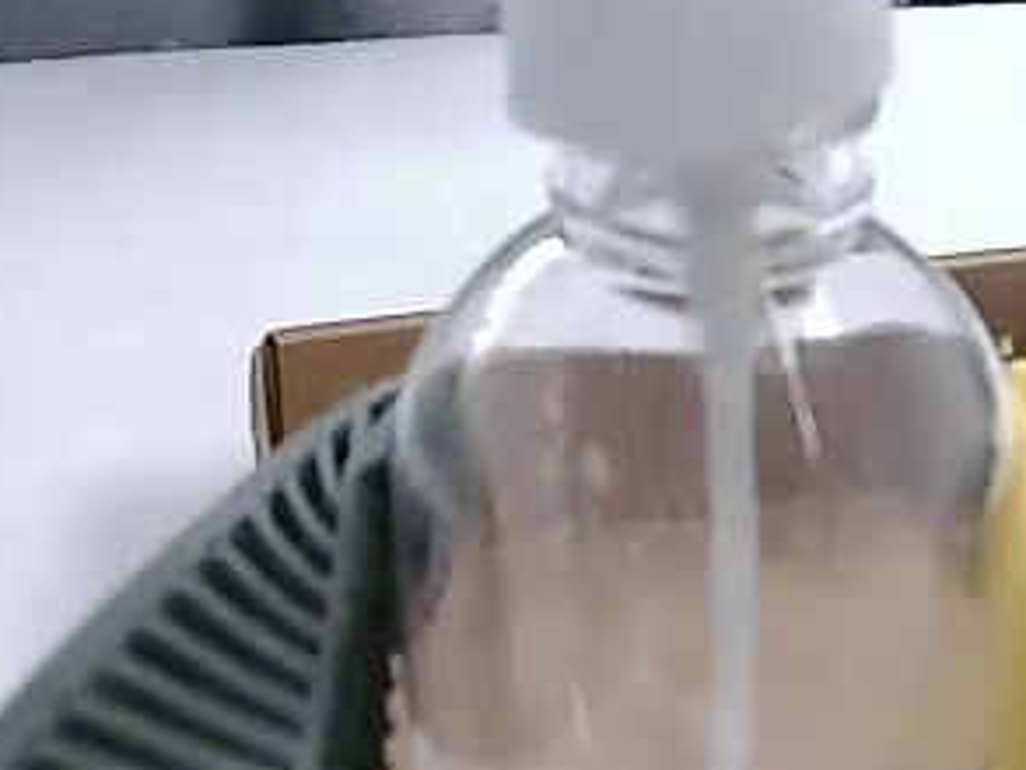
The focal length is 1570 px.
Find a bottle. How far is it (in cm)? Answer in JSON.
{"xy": [698, 467], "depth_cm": 9.5}
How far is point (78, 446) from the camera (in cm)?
32.4
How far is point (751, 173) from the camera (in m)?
0.090
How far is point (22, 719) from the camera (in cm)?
8.8
